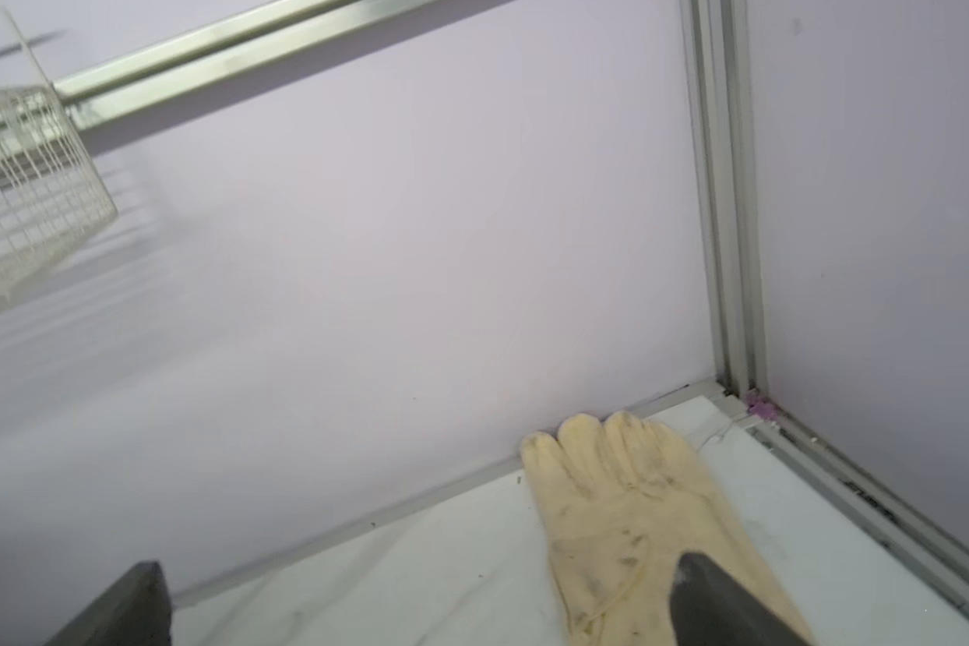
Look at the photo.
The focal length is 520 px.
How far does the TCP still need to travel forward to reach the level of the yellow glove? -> roughly 23.0 centimeters
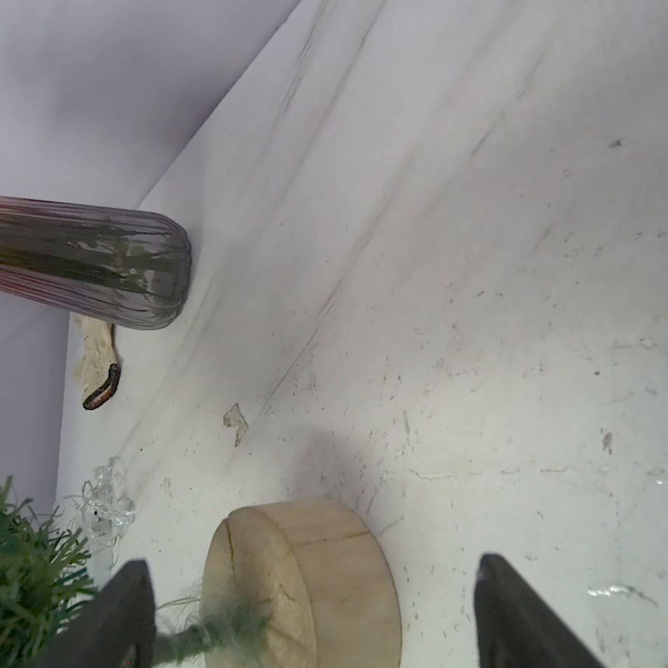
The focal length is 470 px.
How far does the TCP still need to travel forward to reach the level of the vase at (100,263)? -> roughly 29.7 centimeters
